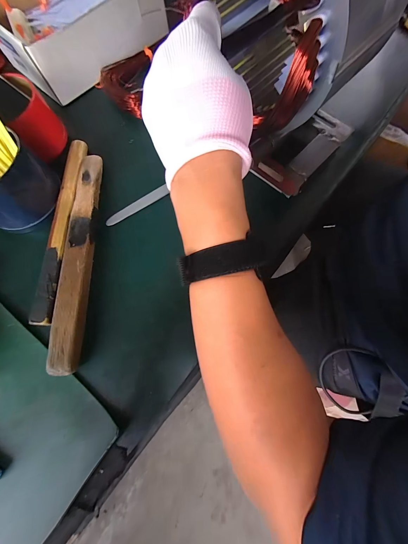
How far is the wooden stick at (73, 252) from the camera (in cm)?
27.3
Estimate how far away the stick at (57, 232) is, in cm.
29.0
